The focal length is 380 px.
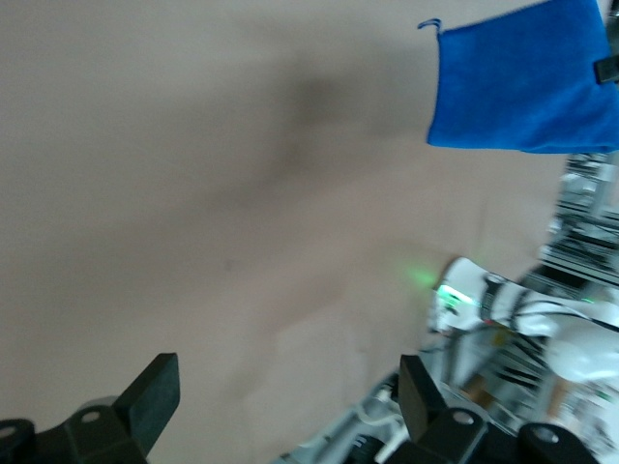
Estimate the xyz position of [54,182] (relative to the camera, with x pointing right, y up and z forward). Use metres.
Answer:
(-0.292, 0.061, 0.421)

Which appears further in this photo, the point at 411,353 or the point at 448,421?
the point at 411,353

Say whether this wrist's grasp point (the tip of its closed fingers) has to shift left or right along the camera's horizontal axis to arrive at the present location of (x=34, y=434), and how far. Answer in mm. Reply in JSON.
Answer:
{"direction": "left", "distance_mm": 70}

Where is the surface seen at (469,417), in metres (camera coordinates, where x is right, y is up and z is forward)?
(0.044, -0.051, 0.104)

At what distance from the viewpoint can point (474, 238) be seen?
1089mm

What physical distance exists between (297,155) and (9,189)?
1.243 ft

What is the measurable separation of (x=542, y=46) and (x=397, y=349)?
80.8 centimetres

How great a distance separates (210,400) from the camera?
661mm

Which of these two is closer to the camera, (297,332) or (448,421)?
(448,421)

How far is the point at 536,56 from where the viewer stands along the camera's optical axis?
38.8 centimetres

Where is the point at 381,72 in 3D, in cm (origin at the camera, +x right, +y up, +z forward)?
(12.4, 29.4, 67.2)

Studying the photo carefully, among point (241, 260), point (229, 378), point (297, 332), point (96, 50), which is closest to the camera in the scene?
point (96, 50)

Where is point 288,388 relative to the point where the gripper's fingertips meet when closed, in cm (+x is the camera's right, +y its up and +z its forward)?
(-3.9, -25.5, 61.7)

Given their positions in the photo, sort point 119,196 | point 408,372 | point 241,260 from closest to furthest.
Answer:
1. point 408,372
2. point 119,196
3. point 241,260

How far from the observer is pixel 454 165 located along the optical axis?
909 mm

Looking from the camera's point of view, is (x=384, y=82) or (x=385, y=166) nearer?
(x=384, y=82)

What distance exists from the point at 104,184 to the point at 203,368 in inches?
13.56

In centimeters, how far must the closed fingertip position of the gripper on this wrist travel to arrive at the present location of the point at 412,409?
5.7

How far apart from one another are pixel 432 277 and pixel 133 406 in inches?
38.43

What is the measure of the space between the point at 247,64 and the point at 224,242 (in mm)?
260

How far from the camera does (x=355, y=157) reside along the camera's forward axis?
0.70 m

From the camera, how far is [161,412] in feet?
0.45

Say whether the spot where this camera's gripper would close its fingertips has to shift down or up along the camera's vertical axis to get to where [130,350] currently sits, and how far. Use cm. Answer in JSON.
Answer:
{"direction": "down", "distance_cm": 10.3}

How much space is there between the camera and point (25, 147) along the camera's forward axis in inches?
15.57

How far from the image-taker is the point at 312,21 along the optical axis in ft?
1.83

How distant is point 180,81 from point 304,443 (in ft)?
2.66

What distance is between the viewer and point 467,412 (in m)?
0.11
